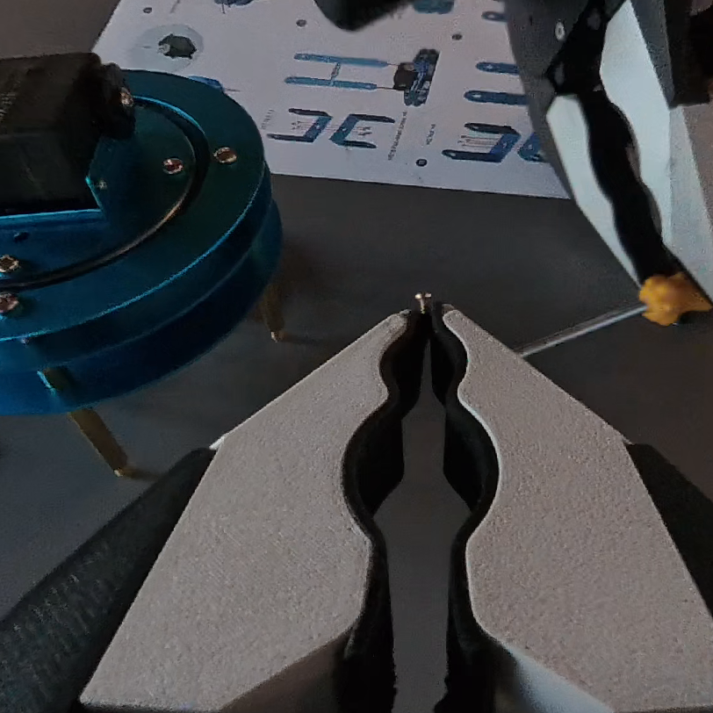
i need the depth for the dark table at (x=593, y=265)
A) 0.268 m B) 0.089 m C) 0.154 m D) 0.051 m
A) 0.268 m

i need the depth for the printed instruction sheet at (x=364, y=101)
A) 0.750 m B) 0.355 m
B) 0.355 m

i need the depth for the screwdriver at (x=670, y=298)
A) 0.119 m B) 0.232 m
B) 0.232 m

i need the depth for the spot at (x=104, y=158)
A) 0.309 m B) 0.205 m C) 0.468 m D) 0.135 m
B) 0.205 m

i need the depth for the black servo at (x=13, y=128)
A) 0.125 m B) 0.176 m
B) 0.176 m

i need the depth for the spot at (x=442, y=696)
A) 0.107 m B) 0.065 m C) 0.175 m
C) 0.175 m

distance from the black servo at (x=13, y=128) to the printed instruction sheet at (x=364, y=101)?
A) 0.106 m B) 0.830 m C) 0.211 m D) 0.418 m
C) 0.211 m

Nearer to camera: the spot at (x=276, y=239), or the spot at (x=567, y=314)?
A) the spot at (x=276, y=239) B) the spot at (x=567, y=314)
A) the spot at (x=276, y=239)

